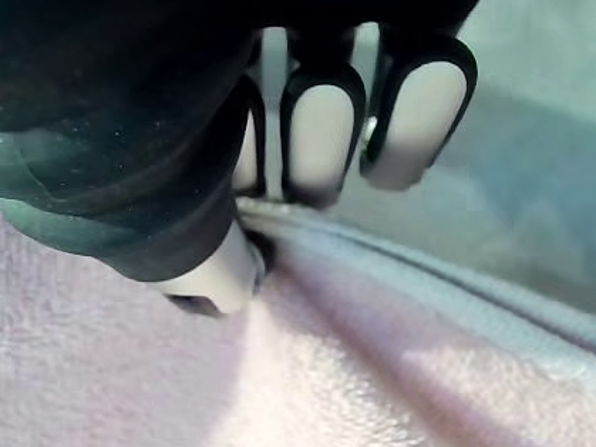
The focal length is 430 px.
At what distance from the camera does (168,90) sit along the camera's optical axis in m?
0.056

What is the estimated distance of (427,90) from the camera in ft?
0.273

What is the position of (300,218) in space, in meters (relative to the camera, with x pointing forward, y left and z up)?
(0.108, -0.001, 0.001)

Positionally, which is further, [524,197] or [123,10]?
[524,197]

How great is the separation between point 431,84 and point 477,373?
7.8 centimetres

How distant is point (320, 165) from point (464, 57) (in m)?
0.036

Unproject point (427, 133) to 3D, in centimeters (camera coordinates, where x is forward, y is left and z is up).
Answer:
(9.2, -2.7, 1.9)

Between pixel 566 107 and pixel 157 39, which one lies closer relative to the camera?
pixel 157 39

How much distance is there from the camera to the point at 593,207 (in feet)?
0.495

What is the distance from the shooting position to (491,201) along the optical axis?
0.468 feet

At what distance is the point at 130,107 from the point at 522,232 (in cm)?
13.4

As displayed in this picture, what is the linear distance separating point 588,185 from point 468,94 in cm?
8.7

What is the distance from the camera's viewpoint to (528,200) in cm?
14.6

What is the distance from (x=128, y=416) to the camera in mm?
112

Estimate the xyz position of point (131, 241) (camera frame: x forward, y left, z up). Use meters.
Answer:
(0.067, 0.026, -0.003)

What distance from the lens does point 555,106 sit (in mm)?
143

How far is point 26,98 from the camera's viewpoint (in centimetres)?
4.7

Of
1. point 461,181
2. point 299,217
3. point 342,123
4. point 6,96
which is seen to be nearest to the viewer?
point 6,96

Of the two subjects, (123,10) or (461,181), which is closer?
(123,10)

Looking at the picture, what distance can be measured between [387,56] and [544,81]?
8.6cm

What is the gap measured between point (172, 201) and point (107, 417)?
0.249 feet

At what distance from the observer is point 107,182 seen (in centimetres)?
6.0

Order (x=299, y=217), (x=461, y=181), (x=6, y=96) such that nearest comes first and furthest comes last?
(x=6, y=96) < (x=299, y=217) < (x=461, y=181)
